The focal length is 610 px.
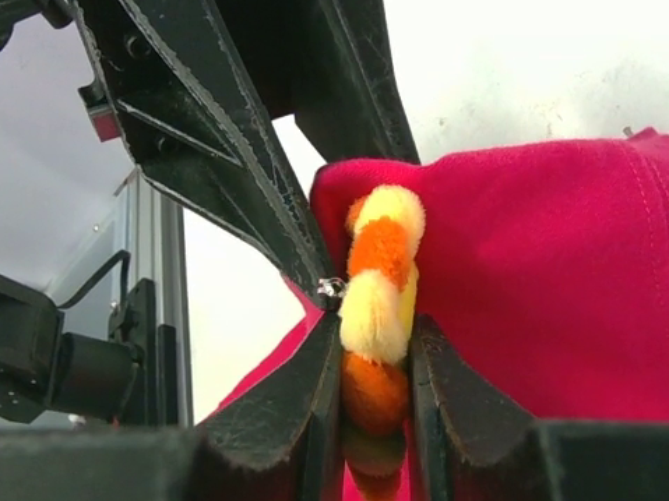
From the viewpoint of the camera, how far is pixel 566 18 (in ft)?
1.03

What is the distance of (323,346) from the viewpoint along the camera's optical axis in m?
0.11

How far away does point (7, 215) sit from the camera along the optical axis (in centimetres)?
75.5

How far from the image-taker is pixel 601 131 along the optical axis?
272 mm

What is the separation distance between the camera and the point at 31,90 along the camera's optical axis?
25.28 inches

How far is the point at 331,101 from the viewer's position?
0.16 meters

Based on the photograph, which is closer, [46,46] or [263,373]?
[263,373]

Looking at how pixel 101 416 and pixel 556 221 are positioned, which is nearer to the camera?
pixel 556 221

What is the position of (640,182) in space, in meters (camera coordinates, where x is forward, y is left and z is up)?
(0.152, -0.080, 0.018)

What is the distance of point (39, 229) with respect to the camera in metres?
0.78

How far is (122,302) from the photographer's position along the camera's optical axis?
0.59 m

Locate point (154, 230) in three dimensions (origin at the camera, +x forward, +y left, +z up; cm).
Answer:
(62.4, 17.8, 2.0)

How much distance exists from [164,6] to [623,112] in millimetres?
217

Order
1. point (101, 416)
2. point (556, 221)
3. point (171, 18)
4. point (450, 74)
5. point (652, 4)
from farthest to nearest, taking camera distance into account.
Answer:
point (101, 416)
point (450, 74)
point (652, 4)
point (556, 221)
point (171, 18)

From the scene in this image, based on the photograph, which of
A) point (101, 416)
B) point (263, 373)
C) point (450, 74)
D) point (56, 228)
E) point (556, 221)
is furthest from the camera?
point (56, 228)

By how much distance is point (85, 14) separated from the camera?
0.15 meters

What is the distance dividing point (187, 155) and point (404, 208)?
0.08m

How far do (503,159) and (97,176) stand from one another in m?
0.67

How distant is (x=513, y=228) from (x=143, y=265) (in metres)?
0.51

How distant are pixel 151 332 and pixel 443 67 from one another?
33.1 centimetres

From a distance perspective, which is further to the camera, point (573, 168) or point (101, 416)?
point (101, 416)

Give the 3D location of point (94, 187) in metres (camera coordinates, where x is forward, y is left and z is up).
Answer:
(0.747, 0.283, 0.075)
